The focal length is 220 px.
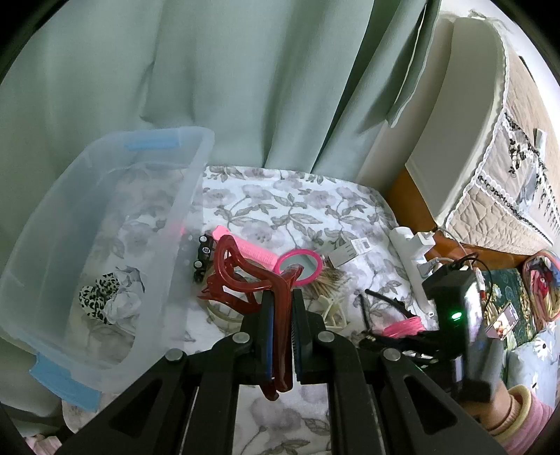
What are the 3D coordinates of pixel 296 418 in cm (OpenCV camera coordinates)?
(2.2, 21.3, 19.2)

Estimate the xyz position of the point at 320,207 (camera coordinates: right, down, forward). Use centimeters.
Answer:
(8.6, -6.9, 43.3)

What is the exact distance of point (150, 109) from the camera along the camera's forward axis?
32.5 cm

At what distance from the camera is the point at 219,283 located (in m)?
0.120

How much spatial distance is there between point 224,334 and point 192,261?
10.6 cm

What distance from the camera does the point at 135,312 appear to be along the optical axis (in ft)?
0.610

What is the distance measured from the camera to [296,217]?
40.2 cm

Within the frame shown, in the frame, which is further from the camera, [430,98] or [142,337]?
[430,98]

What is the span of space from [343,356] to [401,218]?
0.483m

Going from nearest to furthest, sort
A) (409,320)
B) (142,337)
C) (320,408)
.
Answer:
(142,337) → (320,408) → (409,320)

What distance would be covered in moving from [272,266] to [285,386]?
9.05 inches

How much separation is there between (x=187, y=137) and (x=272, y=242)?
21.2 centimetres

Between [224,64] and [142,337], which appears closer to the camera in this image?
[142,337]

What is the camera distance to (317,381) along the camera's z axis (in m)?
0.066

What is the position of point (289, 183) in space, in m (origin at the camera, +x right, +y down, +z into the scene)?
(0.025, -0.126, 0.465)

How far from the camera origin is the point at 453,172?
28.7 centimetres

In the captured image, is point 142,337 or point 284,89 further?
point 284,89

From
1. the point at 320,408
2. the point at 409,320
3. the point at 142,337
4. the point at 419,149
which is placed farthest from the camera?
the point at 419,149

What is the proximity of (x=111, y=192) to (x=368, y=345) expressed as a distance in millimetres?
464

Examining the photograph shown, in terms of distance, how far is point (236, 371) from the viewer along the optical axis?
0.212 feet

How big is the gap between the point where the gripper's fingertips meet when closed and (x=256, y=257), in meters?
0.181

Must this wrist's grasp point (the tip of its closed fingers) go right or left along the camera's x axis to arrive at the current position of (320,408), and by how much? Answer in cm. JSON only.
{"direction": "right", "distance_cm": 5.2}

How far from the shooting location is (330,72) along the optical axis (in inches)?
10.59

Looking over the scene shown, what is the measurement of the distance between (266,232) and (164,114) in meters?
0.326

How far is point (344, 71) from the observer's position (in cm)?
26.6

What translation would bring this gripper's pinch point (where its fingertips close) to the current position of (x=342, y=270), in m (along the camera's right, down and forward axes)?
(0.106, 0.015, 0.212)

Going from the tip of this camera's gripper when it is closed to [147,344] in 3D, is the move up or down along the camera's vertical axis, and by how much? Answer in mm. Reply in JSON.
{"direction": "down", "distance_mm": 22}
